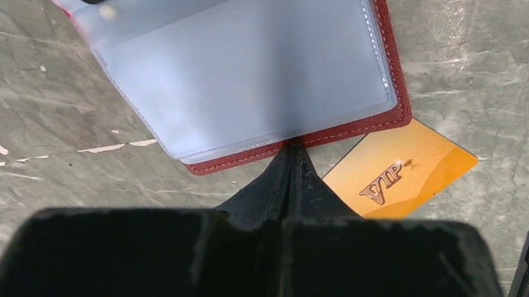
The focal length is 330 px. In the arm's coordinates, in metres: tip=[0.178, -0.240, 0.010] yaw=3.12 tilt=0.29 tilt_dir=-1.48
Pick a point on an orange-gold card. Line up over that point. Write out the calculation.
Orange-gold card: pixel (403, 162)
Going straight down, the gripper lands at: (295, 147)
Offset right in the image: about 0.050 m
Offset up in the image: about -0.008 m
Image right, in the arm's axes = (cos(yaw), sin(yaw)) = (cos(3.12), sin(3.12)) = (-1.000, 0.022)
Image up, in the arm's axes = (-sin(yaw), cos(yaw)) = (-0.022, -1.000)
Move = offset right * image right + offset up * image up = 0.050 * (-1.000, 0.022) + (-0.008) * (-0.022, -1.000) = (-0.050, 0.009) m
Target = tip + move = (0.178, -0.240) + (-0.050, 0.009) = (0.128, -0.231) m
Distance to move = sqrt((-0.050)^2 + 0.009^2) = 0.051 m
Lined up already (within 0.02 m)? 0.051 >= 0.02, so no
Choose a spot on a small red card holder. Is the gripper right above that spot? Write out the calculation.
Small red card holder: pixel (396, 118)
Going straight down, the gripper lands at: (295, 147)
Offset right in the image: about 0.042 m
Offset up in the image: about 0.022 m
Image right, in the arm's axes = (cos(yaw), sin(yaw)) = (cos(3.12), sin(3.12)) = (-1.000, 0.022)
Image up, in the arm's axes = (-sin(yaw), cos(yaw)) = (-0.022, -1.000)
Move = offset right * image right + offset up * image up = 0.042 * (-1.000, 0.022) + 0.022 * (-0.022, -1.000) = (-0.042, -0.021) m
Target = tip + move = (0.178, -0.240) + (-0.042, -0.021) = (0.136, -0.261) m
Distance to move = sqrt((-0.042)^2 + (-0.021)^2) = 0.047 m
Lined up (within 0.02 m)? 0.047 >= 0.02, so no
